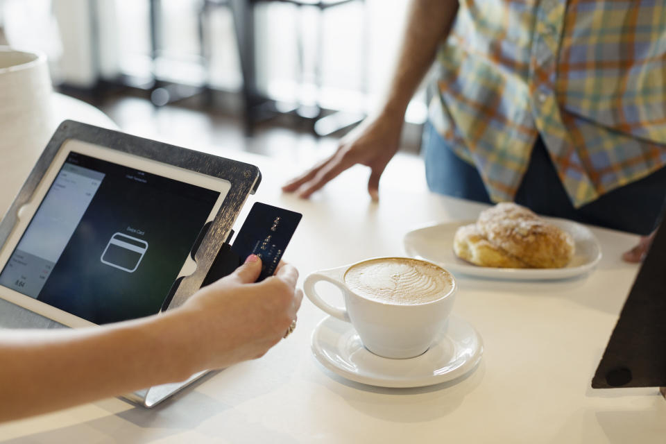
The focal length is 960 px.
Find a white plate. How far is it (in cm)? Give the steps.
Pixel: (446, 258)
Opposite edges: (404, 247), (600, 257)
Apparent span = sqrt((600 - 404)^2 + (257 - 247)^2) = 196 px
Real span: about 21.4 cm
Distance = focal length * real span / apparent span = 960 * 21.4 / 196 = 104.8 cm
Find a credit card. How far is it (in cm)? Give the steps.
Pixel: (266, 235)
Opposite edges: (257, 281), (280, 208)
Apparent span = sqrt((280 - 257)^2 + (281 - 208)^2) = 77 px
Real span: about 6.3 cm
Distance = focal length * real span / apparent span = 960 * 6.3 / 77 = 78.5 cm
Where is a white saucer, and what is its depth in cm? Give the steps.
Pixel: (397, 371)
Opposite edges: (313, 352), (479, 357)
Apparent span = sqrt((479 - 313)^2 + (357 - 352)^2) = 166 px
Real span: about 14.3 cm
Distance = focal length * real span / apparent span = 960 * 14.3 / 166 = 82.7 cm
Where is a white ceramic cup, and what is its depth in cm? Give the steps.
Pixel: (386, 316)
Opposite edges: (304, 291), (442, 328)
Apparent span = sqrt((442 - 304)^2 + (328 - 291)^2) = 143 px
Real span: about 12.0 cm
Distance = focal length * real span / apparent span = 960 * 12.0 / 143 = 80.6 cm
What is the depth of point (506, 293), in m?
0.981
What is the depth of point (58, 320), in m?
0.826
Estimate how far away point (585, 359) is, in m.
0.866
